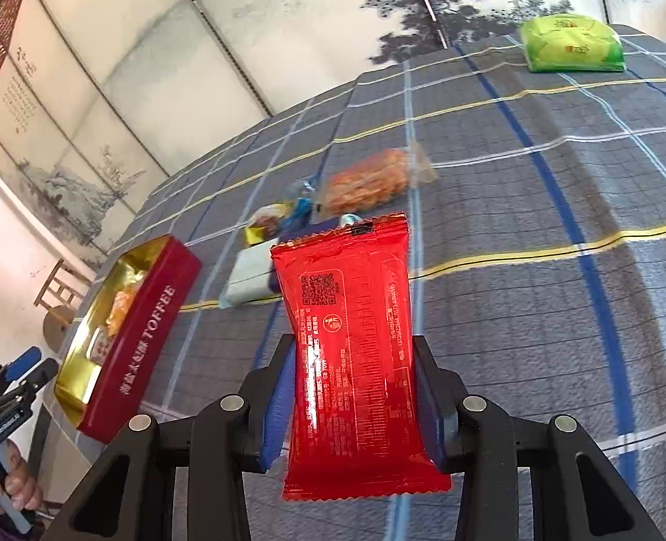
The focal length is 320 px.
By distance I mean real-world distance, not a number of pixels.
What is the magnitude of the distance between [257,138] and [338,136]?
0.26 metres

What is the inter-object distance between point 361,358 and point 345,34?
0.73 m

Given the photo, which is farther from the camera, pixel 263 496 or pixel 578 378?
pixel 263 496

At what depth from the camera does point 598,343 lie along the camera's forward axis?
105 millimetres

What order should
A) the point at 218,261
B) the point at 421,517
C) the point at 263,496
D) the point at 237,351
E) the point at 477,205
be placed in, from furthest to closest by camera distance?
the point at 218,261 → the point at 237,351 → the point at 477,205 → the point at 263,496 → the point at 421,517

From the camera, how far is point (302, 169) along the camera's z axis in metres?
0.36

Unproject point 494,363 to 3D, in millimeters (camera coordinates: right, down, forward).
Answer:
(75, 44, 130)

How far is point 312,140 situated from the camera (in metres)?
0.41

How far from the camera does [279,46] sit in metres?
0.62

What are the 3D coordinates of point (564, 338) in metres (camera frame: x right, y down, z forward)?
(0.108, 0.033, 0.117)

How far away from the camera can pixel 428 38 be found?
54.1cm

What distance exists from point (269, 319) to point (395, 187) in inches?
5.39

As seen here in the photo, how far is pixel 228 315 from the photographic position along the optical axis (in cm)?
25.5

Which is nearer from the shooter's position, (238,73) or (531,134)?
(531,134)

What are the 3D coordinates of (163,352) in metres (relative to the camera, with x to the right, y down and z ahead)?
(-0.166, 0.080, 0.270)

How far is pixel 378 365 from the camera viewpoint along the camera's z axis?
4.04 inches

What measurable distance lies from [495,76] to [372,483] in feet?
1.40

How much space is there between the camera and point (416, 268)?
189 mm

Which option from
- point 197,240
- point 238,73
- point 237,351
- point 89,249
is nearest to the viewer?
point 237,351

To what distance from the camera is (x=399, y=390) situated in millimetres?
98

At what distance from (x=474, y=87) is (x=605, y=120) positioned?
0.17m

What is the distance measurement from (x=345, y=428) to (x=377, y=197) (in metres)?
0.18

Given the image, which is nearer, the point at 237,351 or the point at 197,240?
the point at 237,351
